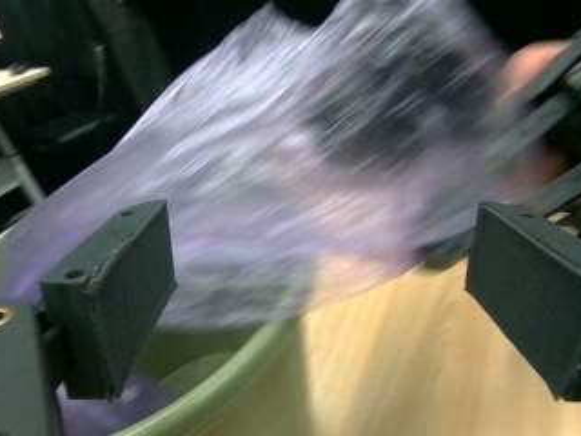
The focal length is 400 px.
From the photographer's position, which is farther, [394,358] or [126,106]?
[126,106]

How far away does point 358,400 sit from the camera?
332 mm

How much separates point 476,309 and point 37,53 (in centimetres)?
213.7

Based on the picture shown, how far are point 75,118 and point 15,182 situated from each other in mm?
413

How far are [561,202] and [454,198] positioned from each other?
0.047 meters

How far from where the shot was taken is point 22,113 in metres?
2.001

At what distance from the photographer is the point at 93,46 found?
1819 millimetres

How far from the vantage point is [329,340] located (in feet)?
1.271

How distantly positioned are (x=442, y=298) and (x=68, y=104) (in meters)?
2.279

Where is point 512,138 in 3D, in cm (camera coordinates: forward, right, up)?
(17.1, 9.7, 3.4)

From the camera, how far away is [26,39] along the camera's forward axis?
1.759m

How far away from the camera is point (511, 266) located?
87 mm

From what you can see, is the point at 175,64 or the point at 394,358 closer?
the point at 394,358

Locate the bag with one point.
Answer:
(311,173)

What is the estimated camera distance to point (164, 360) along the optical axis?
359 millimetres

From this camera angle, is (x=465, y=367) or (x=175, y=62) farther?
(x=175, y=62)

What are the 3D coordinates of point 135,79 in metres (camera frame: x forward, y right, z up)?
(1.423, -0.563, 0.505)

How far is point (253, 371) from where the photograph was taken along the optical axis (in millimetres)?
150
